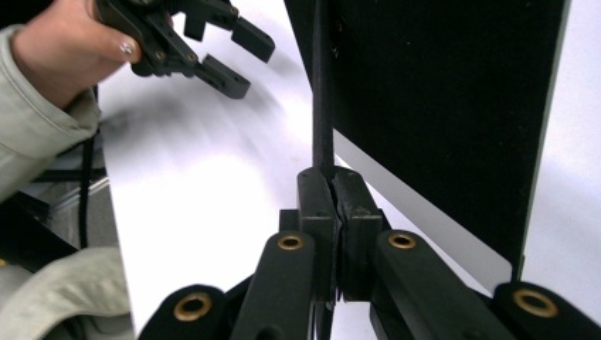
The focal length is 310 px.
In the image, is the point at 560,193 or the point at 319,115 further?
the point at 560,193

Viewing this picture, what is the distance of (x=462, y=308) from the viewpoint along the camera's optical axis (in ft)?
0.173

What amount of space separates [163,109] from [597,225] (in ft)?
1.229

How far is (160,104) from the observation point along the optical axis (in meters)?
0.349

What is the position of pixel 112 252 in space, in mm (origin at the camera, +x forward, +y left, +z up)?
(337, 206, -90)

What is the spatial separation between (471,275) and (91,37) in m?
0.310

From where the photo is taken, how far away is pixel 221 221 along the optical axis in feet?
0.805

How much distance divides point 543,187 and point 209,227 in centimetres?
23.4

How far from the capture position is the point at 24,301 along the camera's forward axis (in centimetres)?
25.0

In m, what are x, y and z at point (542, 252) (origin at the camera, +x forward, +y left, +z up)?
(0.173, -0.138, -0.047)

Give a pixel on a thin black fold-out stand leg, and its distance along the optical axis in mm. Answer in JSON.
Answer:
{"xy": [322, 85], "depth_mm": 118}

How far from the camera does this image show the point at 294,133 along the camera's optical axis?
271 millimetres

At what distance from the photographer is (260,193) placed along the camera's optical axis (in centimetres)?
24.8

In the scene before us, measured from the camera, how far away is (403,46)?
0.325 feet

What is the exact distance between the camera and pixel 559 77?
8.96 inches

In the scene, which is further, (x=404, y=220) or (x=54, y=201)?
(x=54, y=201)
